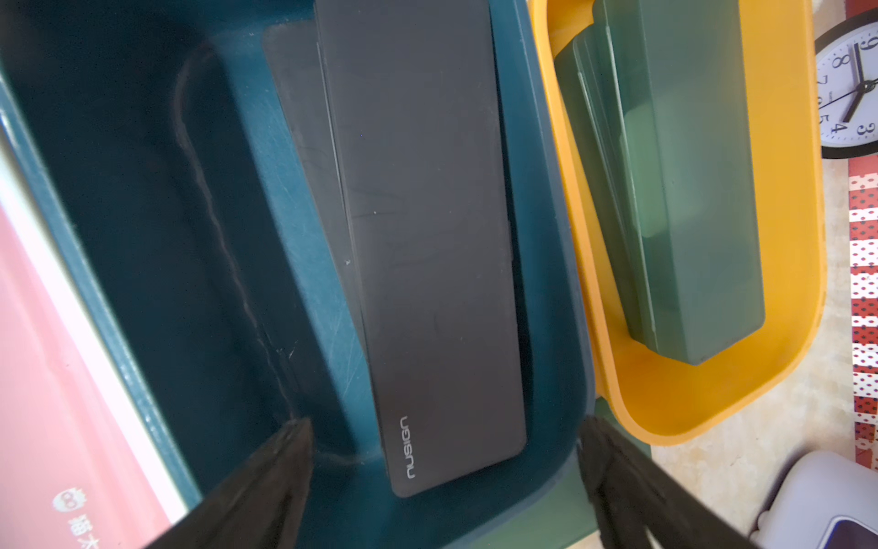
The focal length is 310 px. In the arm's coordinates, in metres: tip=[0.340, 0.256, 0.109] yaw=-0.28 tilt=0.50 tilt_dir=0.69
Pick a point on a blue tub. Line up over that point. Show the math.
Blue tub: pixel (144, 122)
Where the gripper would land: (414, 387)
Offset right in the image ≈ -0.109 m
Offset up in the image ≈ 0.105 m
Image right, in the arm's axes = (cos(yaw), sin(yaw)) = (cos(-0.28), sin(-0.28)) = (0.961, -0.276)
Image up, in the arm's axes = (-sin(yaw), cos(yaw)) = (0.276, 0.961)
Move = offset right * image right + offset up * image up = -0.109 * (0.961, -0.276) + 0.105 * (0.276, 0.961) = (-0.076, 0.131) m
New position = tip + move = (0.340, 0.256) + (-0.076, 0.131) = (0.264, 0.387) m
Distance to move = sqrt((-0.076)^2 + 0.131^2) = 0.151 m
Lined up already (within 0.02 m)? 0.151 >= 0.02, so no
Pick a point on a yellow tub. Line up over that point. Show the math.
Yellow tub: pixel (669, 399)
Where the gripper would land: (414, 387)
Offset right in the image ≈ 0.161 m
Offset up in the image ≈ -0.027 m
Image right, in the arm's axes = (cos(yaw), sin(yaw)) = (cos(-0.28), sin(-0.28)) = (0.961, -0.276)
Image up, in the arm's axes = (-sin(yaw), cos(yaw)) = (0.276, 0.961)
Move = offset right * image right + offset up * image up = 0.161 * (0.961, -0.276) + (-0.027) * (0.276, 0.961) = (0.147, -0.070) m
New position = tip + move = (0.340, 0.256) + (0.147, -0.070) = (0.487, 0.186) m
Distance to move = sqrt(0.147^2 + (-0.070)^2) = 0.163 m
Lined up already (within 0.02 m)? 0.163 >= 0.02, so no
